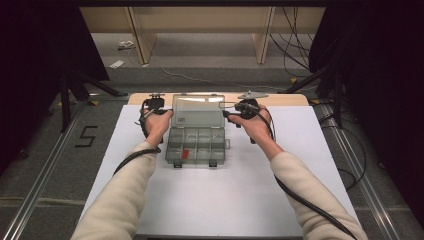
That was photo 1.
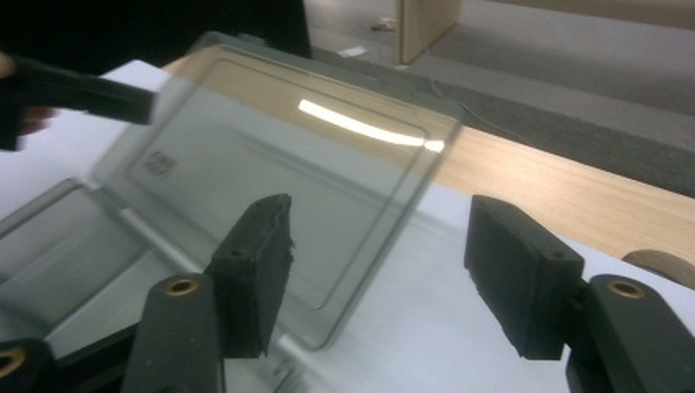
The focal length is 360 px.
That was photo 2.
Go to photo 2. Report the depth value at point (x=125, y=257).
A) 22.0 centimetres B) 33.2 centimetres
A
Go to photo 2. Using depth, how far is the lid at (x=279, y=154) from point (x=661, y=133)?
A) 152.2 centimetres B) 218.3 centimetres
A
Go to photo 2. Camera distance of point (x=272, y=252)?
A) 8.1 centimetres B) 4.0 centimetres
A
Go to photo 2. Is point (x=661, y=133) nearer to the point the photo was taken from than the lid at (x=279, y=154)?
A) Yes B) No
B
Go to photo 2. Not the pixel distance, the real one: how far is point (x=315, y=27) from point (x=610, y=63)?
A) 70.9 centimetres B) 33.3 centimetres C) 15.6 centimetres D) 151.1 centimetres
D
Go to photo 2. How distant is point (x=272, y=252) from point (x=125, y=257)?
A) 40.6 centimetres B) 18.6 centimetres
B
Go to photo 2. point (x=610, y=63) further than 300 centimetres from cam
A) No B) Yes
A
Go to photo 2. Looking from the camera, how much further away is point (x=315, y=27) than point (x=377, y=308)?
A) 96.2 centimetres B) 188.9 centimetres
B
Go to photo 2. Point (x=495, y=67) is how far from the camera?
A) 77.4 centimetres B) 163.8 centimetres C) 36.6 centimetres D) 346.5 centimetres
B
